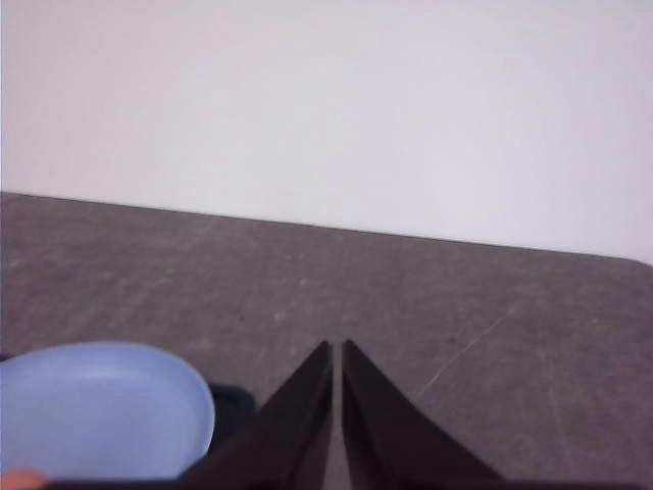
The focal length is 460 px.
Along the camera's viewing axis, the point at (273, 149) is 70.7 centimeters out.
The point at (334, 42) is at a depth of 63.8 centimeters.
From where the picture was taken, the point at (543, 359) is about 48.2 centimeters away.
